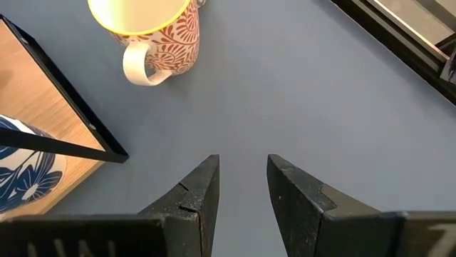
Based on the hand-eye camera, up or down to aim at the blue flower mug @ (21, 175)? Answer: Down.
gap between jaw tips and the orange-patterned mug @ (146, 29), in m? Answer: 0.141 m.
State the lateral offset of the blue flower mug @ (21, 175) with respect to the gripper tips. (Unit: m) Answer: 0.137 m to the left.
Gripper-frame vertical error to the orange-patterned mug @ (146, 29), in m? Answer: 0.065 m up.
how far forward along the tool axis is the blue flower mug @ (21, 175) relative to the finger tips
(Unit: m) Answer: 0.026 m.
